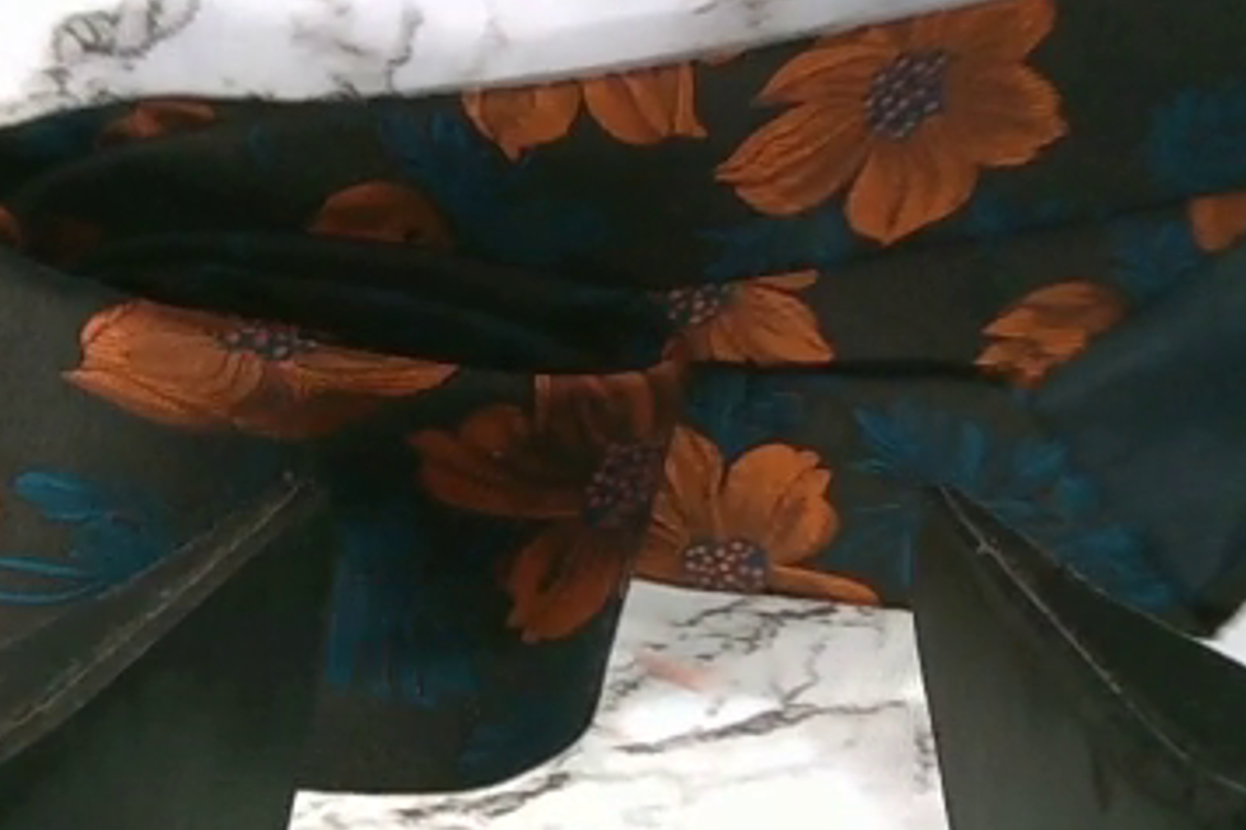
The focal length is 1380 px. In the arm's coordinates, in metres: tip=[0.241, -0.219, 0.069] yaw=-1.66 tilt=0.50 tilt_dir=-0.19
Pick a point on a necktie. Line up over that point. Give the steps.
Necktie: at (673, 323)
Where the gripper would land: (610, 475)
Error right in the image ≈ 0.010 m
Error up in the image ≈ 0.006 m
Image right, in the arm's axes = (cos(yaw), sin(yaw)) = (cos(-1.66), sin(-1.66)) = (-0.089, -0.996)
Image up, in the arm's axes = (-sin(yaw), cos(yaw)) = (0.996, -0.089)
Move = error right · image right + error up · image up = 0.010 · (-0.089, -0.996) + 0.006 · (0.996, -0.089) = (0.005, -0.010) m
Goal = tip + move = (0.241, -0.219) + (0.005, -0.010) = (0.246, -0.229) m
Distance to move = √(0.005² + (-0.010)²) = 0.011 m
Lined up to begin with (within 0.02 m)? 0.011 < 0.02, so yes
